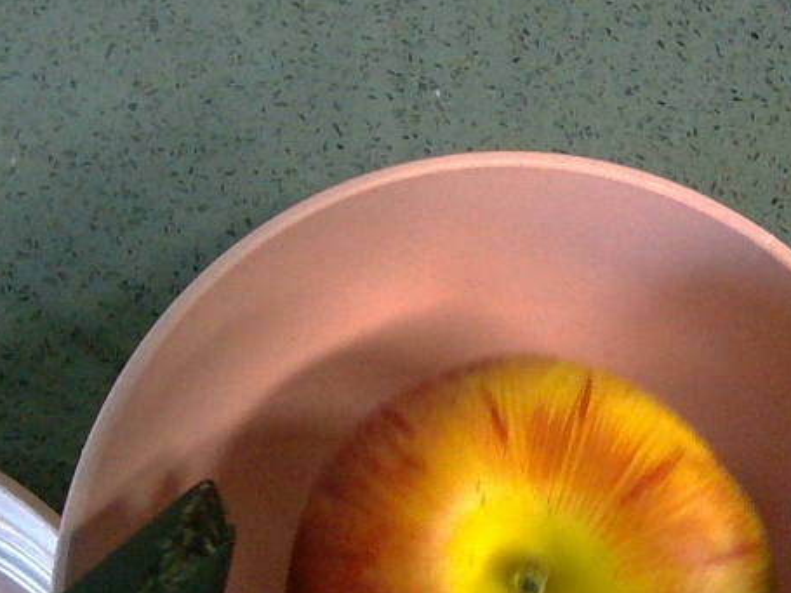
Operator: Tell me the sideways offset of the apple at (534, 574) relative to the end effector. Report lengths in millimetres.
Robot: 3 millimeters to the right.
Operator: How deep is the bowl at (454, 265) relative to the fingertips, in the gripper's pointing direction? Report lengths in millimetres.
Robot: 44 millimeters.
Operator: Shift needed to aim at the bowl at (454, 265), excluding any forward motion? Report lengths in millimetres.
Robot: 5 millimeters to the left; 16 millimeters up.
